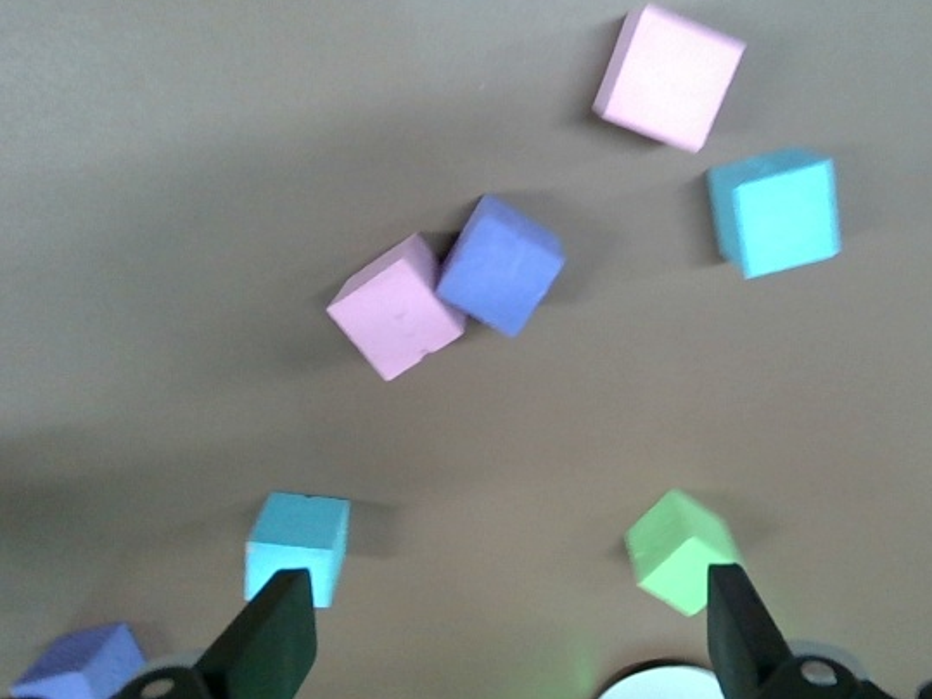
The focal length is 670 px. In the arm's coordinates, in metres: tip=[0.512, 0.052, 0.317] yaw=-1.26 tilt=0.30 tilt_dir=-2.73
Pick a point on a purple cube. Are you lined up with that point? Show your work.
Purple cube: pixel (500, 263)
Where the gripper would land: (519, 250)
Error right in the picture ~ -0.011 m
Error up in the picture ~ -0.008 m
Picture right, in the arm's axes = (cos(yaw), sin(yaw)) = (cos(-1.26), sin(-1.26)) = (0.306, -0.952)
Picture up, in the arm's axes = (-sin(yaw), cos(yaw)) = (0.952, 0.306)
Move = error right * picture right + error up * picture up = -0.011 * (0.306, -0.952) + (-0.008) * (0.952, 0.306) = (-0.011, 0.008) m
New position = tip + move = (0.512, 0.052) + (-0.011, 0.008) = (0.501, 0.060) m
Distance to move = sqrt((-0.011)**2 + 0.008**2) = 0.014 m
Lined up (within 0.02 m)? 0.014 < 0.02, so yes
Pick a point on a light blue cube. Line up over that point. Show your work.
Light blue cube: pixel (772, 211)
Where the gripper would land: (519, 250)
Error right in the picture ~ 0.153 m
Error up in the picture ~ 0.020 m
Picture right, in the arm's axes = (cos(yaw), sin(yaw)) = (cos(-1.26), sin(-1.26)) = (0.306, -0.952)
Picture up, in the arm's axes = (-sin(yaw), cos(yaw)) = (0.952, 0.306)
Move = error right * picture right + error up * picture up = 0.153 * (0.306, -0.952) + 0.020 * (0.952, 0.306) = (0.066, -0.140) m
New position = tip + move = (0.512, 0.052) + (0.066, -0.140) = (0.578, -0.088) m
Distance to move = sqrt(0.066**2 + (-0.140)**2) = 0.155 m
Lined up before the move (within 0.02 m)? 0.155 >= 0.02, so no
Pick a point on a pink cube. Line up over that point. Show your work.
Pink cube: pixel (393, 307)
Where the gripper would land: (519, 250)
Error right in the picture ~ -0.079 m
Error up in the picture ~ -0.033 m
Picture right, in the arm's axes = (cos(yaw), sin(yaw)) = (cos(-1.26), sin(-1.26)) = (0.306, -0.952)
Picture up, in the arm's axes = (-sin(yaw), cos(yaw)) = (0.952, 0.306)
Move = error right * picture right + error up * picture up = -0.079 * (0.306, -0.952) + (-0.033) * (0.952, 0.306) = (-0.056, 0.065) m
New position = tip + move = (0.512, 0.052) + (-0.056, 0.065) = (0.456, 0.117) m
Distance to move = sqrt((-0.056)**2 + 0.065**2) = 0.086 m
Lined up before the move (within 0.02 m)? 0.086 >= 0.02, so no
